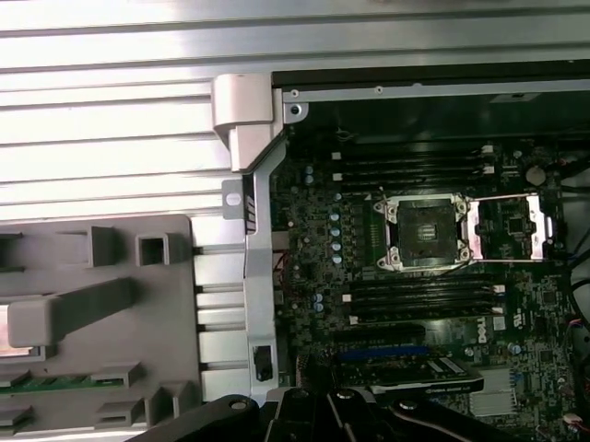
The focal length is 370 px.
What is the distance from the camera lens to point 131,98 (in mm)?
380

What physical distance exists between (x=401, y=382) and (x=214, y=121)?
241 mm

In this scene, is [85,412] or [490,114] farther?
[85,412]

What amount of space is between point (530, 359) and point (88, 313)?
1.347 feet

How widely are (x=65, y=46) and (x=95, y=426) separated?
385mm

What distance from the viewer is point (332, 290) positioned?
359 mm

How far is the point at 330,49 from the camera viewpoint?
38.4 centimetres

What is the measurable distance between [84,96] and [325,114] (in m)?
0.28

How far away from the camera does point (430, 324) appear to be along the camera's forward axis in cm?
36.0

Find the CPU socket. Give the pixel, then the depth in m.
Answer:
[424, 230], 0.360 m

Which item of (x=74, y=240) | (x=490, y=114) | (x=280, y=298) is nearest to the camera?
(x=490, y=114)

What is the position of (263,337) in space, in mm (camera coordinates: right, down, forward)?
(-17, 64, 208)

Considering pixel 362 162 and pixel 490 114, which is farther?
pixel 362 162

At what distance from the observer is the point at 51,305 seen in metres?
0.23

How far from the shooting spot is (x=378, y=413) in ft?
0.32

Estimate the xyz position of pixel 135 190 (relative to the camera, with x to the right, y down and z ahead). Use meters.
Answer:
(-0.165, -0.037, 0.378)

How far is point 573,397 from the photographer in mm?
360

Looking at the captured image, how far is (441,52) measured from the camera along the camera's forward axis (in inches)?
15.15
